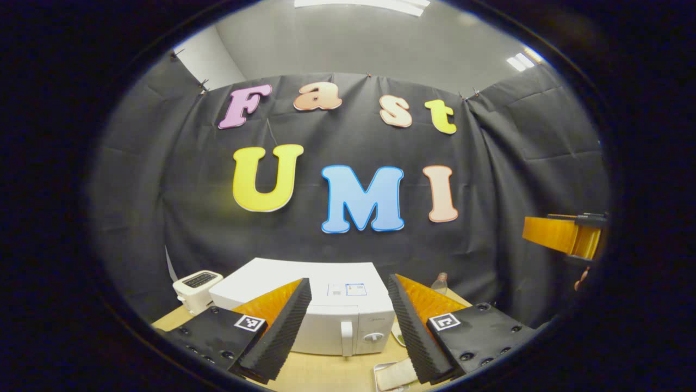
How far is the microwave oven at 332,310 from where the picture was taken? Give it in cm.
28.2 centimetres
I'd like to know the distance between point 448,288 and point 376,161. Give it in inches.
31.1 inches
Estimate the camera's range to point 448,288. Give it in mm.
640 millimetres
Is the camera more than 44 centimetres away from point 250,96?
Yes
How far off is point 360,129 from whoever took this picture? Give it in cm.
76.8 centimetres
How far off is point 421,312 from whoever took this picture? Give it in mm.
83 millimetres
